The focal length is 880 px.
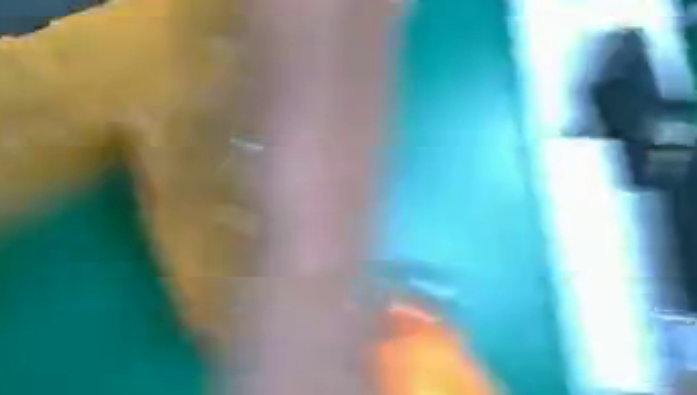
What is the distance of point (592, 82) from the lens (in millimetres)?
847

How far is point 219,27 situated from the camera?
1.333ft

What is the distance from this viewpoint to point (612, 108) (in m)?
0.850

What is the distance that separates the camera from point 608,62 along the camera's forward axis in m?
0.881
